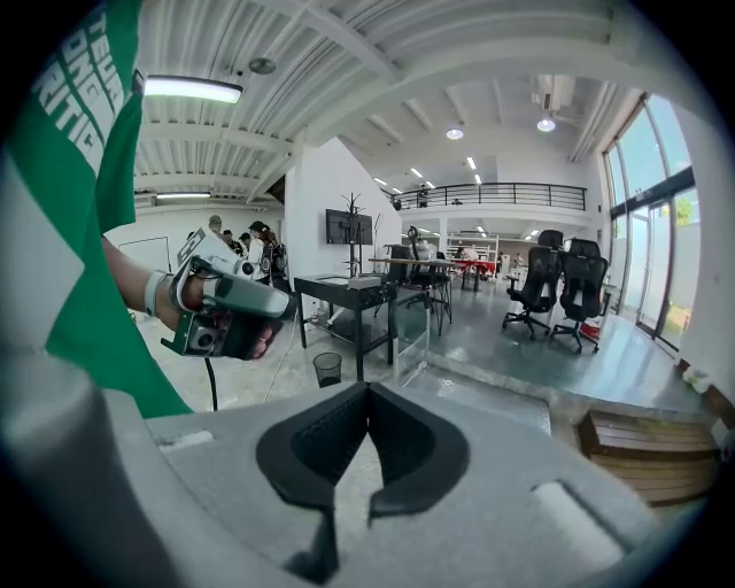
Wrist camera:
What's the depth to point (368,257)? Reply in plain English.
In camera coordinates, point (368,257) has a depth of 4.05 m.
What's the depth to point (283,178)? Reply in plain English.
In camera coordinates, point (283,178) has a depth of 2.96 m.
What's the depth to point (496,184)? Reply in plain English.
In camera coordinates, point (496,184) has a depth of 4.64 m.
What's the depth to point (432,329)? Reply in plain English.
In camera coordinates, point (432,329) has a depth of 1.90 m.
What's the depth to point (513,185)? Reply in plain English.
In camera coordinates, point (513,185) has a depth of 4.25 m.
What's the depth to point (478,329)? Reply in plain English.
In camera coordinates, point (478,329) has a depth of 1.85 m.
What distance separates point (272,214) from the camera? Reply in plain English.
Along the camera's viewing axis, point (272,214) is 4.65 m out.
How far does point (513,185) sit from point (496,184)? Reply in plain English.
Point (496,184) and point (513,185) are 0.60 m apart.
